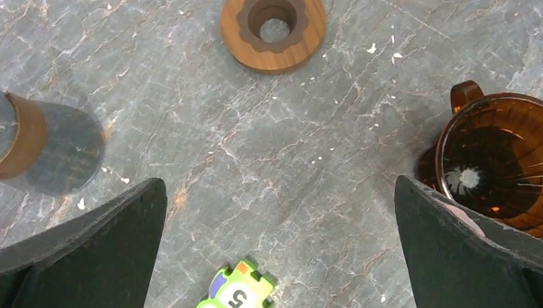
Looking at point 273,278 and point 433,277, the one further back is point 273,278.
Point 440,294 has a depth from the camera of 0.11 metres.
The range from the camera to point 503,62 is 0.36 metres.
